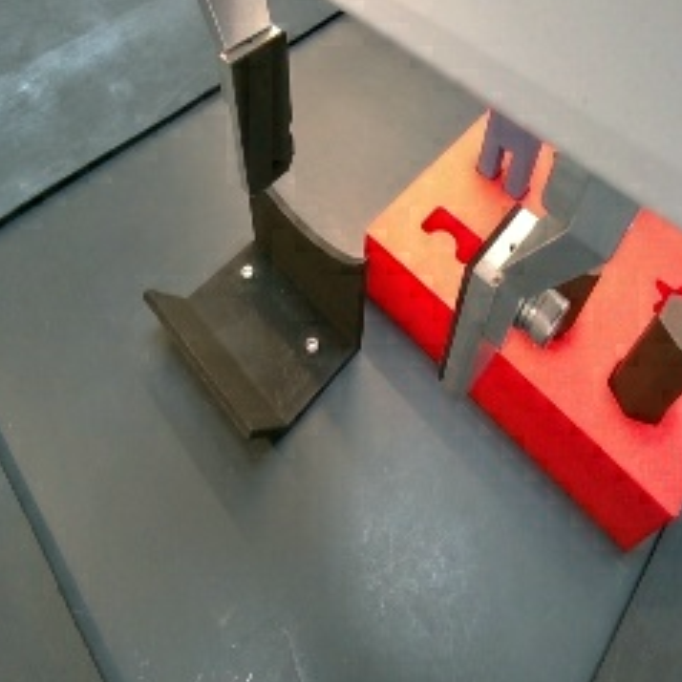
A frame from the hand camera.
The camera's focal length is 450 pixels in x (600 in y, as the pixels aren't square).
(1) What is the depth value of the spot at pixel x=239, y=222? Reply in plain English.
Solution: Somewhere near 0.400 m.
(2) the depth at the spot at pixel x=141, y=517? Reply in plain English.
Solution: Looks like 0.282 m.
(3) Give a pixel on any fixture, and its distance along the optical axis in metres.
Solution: x=262, y=336, 0.338 m
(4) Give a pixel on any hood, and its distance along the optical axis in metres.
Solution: The camera can't see the hood from here.
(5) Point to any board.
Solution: x=591, y=425
